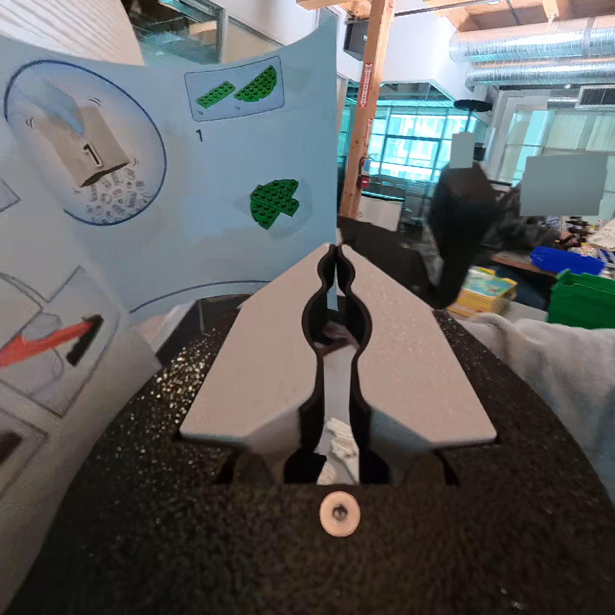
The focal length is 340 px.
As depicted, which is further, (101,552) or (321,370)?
(321,370)

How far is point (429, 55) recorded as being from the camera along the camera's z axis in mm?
4173

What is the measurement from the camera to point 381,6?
10.493 ft

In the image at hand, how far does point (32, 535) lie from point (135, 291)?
91 mm

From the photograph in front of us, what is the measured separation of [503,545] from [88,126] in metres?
0.17

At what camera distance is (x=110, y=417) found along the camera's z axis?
109 mm

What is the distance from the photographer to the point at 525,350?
0.991 feet

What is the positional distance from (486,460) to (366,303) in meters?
0.05

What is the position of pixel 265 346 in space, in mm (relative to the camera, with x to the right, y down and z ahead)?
(-10, 9, 86)

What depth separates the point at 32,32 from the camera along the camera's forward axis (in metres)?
0.16

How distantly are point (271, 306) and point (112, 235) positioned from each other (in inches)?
3.53

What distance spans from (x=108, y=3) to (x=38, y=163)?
20.2 cm

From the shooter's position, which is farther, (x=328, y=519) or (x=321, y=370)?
(x=321, y=370)

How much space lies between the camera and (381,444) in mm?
74

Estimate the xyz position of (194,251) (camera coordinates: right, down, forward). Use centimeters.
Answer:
(-5.0, -2.6, 15.7)

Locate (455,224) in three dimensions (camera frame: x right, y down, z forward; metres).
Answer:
(0.084, -0.047, 0.179)

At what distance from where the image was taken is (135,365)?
12.1 cm

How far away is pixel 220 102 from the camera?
141mm

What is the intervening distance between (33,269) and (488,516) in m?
0.12

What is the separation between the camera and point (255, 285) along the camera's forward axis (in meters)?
0.16

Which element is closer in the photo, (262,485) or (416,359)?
(262,485)
